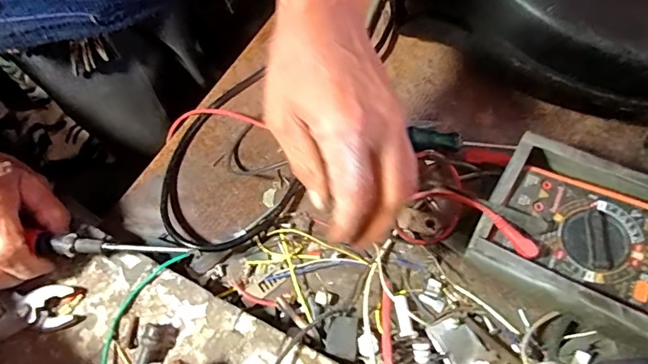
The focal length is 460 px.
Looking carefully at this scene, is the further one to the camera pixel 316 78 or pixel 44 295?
pixel 44 295

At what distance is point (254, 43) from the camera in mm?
488

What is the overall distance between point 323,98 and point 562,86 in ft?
0.76

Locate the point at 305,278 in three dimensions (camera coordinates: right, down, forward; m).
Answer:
(-0.015, 0.079, 0.372)

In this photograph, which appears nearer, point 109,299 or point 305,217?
point 109,299

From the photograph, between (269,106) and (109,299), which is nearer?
(269,106)

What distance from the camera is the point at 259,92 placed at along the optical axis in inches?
17.95

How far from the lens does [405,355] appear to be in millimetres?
333

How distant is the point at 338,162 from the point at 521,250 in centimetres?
15.4

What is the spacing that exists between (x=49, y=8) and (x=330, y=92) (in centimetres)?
29.6

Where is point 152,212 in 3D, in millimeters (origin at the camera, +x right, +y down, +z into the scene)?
(-153, 27, 408)

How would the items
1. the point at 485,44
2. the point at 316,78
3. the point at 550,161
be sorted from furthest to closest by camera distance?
the point at 485,44
the point at 550,161
the point at 316,78

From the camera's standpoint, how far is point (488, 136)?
1.381 ft

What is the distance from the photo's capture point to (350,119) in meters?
0.25

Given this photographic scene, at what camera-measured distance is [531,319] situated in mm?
352

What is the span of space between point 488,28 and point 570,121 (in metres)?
0.12

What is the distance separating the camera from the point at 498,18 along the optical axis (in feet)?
1.26

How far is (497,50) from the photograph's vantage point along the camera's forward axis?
1.318 feet

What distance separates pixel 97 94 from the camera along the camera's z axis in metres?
0.50

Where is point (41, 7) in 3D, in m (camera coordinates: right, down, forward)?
(-0.242, -0.150, 0.396)

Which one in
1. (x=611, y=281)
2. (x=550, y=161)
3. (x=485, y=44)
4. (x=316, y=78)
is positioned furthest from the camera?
(x=485, y=44)

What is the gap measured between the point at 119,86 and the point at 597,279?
0.49 m

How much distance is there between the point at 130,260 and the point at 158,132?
0.25 metres
